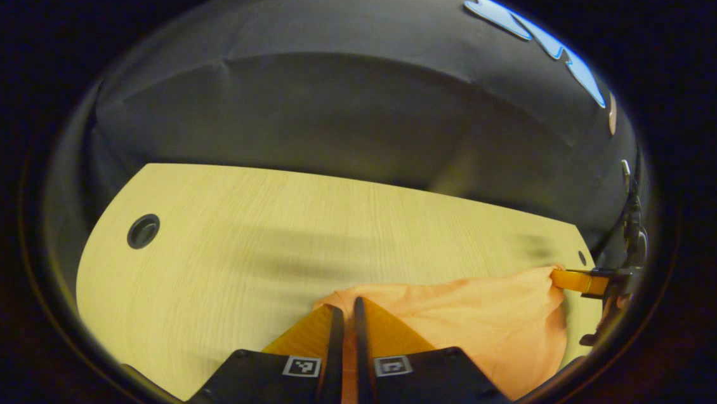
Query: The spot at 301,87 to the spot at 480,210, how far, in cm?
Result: 36.5
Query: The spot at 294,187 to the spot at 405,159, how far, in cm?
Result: 17.5
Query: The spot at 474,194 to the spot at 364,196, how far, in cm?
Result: 21.9
